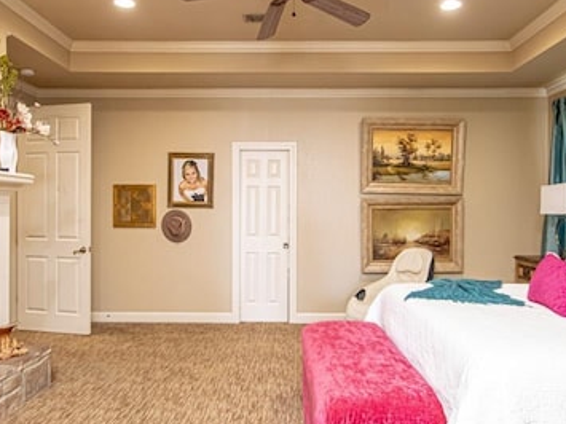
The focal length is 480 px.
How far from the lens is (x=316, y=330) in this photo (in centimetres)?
296

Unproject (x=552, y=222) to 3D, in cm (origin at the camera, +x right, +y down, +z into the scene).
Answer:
(271, 10, 485)

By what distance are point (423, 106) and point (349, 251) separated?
1.76 metres

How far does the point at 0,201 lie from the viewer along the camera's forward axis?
3349mm

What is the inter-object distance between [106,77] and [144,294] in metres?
2.31

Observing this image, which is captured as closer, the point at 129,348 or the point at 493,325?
the point at 493,325

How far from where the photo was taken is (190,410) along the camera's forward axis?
299 cm

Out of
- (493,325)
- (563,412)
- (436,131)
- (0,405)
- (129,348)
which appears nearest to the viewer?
(563,412)

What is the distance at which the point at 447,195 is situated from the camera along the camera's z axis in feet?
17.0

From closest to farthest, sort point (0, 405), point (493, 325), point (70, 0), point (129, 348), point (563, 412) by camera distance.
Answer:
point (563, 412), point (493, 325), point (0, 405), point (70, 0), point (129, 348)

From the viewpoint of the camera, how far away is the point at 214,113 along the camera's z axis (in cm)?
523

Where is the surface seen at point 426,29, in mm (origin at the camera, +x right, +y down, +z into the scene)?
(1246, -1588, 4189)

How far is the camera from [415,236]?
523 cm

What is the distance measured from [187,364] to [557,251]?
12.1 ft

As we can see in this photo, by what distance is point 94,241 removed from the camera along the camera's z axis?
5289 mm

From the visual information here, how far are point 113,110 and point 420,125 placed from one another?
131 inches

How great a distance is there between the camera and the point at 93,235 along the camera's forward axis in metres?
5.28

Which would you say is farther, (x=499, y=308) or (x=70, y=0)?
(x=70, y=0)

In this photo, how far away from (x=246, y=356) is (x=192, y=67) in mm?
2694

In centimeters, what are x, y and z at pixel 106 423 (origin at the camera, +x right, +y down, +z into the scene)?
(-104, 124, 280)

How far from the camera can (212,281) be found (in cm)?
526

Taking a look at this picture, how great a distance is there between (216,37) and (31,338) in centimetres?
332
